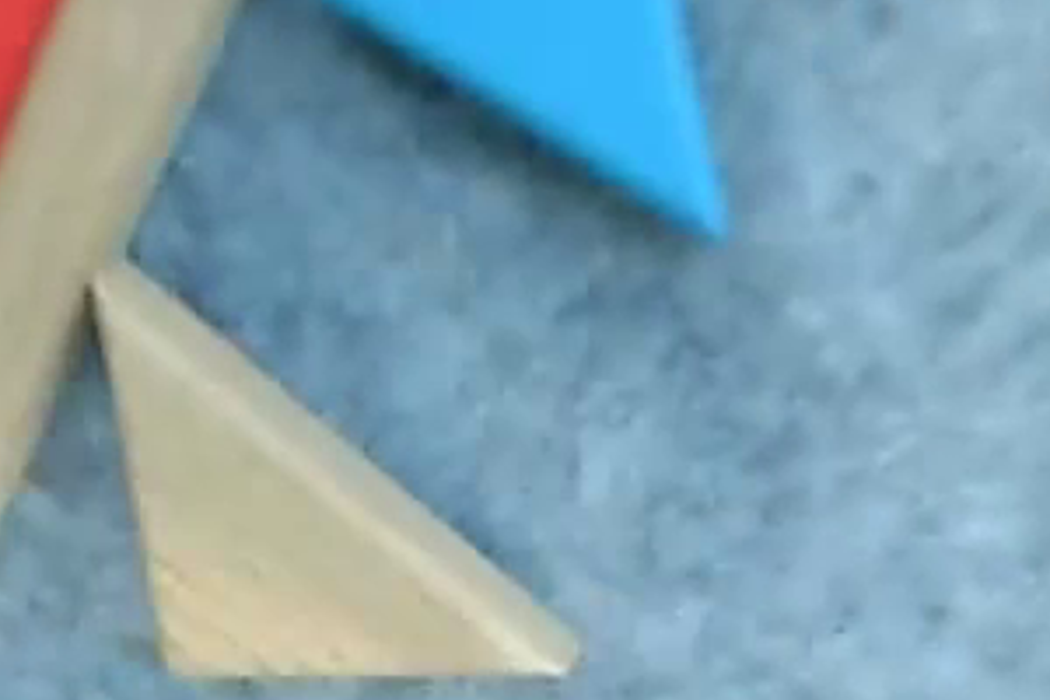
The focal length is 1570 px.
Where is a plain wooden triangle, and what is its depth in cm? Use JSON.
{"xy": [292, 533], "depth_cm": 12.7}
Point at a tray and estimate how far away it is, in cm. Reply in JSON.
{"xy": [82, 180], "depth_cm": 11.6}
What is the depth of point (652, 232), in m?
0.126
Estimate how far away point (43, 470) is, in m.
0.135
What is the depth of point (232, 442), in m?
0.124
